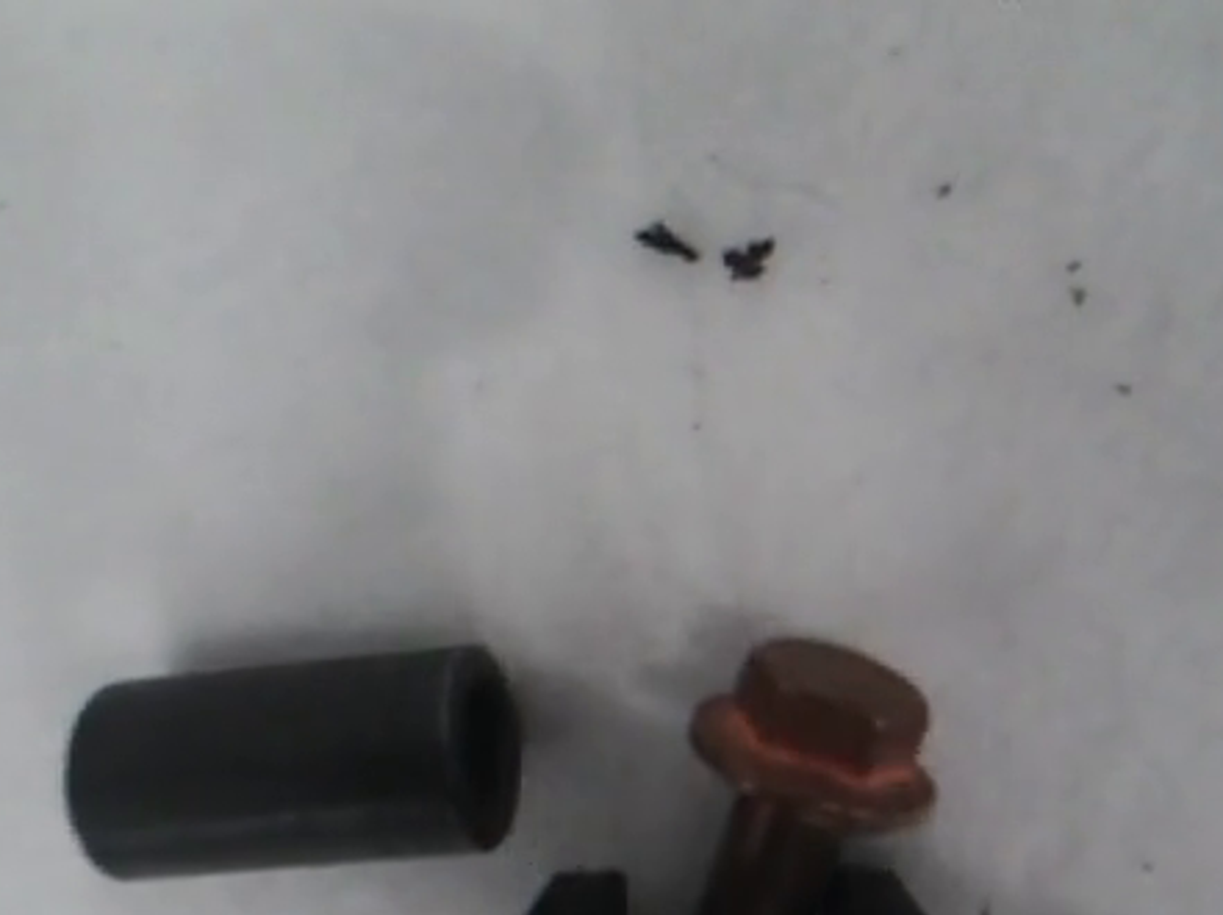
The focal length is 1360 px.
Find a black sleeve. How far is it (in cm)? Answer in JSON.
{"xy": [292, 761], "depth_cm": 10.7}
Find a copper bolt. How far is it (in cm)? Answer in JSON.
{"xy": [755, 888], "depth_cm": 10.5}
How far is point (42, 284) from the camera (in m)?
0.118
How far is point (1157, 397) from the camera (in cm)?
10.9
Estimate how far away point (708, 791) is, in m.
0.118
